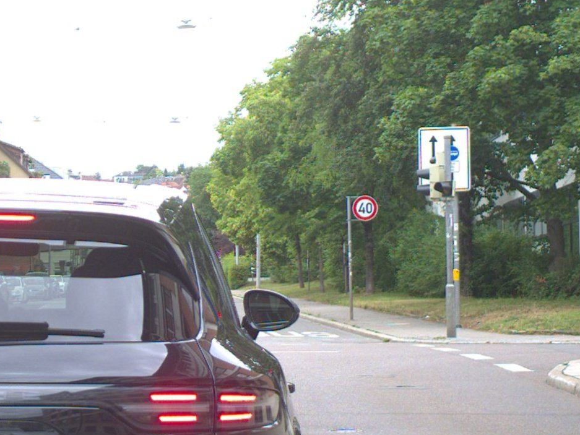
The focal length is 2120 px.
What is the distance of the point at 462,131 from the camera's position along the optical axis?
41.9 metres

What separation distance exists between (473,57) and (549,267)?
11.7m

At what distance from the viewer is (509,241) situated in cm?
6254

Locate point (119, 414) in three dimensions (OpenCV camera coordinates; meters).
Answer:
(-0.43, 0.49, 5.31)

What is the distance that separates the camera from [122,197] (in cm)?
669

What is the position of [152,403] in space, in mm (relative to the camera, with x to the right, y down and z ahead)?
(-349, 470, 5379)

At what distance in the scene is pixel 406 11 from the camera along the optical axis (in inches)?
1770

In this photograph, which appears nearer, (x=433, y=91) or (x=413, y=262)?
(x=433, y=91)

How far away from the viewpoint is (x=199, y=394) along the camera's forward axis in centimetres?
541

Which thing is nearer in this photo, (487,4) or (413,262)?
(487,4)

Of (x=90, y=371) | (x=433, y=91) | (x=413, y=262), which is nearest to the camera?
(x=90, y=371)

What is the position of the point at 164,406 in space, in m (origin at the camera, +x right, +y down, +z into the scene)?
(-0.31, 0.47, 5.30)

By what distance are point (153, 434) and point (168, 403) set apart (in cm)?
9

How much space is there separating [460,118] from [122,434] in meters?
38.5

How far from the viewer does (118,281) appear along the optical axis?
5.30 m

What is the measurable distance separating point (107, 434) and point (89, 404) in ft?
0.58

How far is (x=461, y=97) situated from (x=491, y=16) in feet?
6.12

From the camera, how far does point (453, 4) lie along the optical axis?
47309 mm

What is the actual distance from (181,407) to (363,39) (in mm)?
50700

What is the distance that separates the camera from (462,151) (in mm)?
41576

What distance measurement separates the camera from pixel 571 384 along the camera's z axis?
21686 millimetres

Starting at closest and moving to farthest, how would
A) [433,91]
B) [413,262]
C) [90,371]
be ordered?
[90,371], [433,91], [413,262]
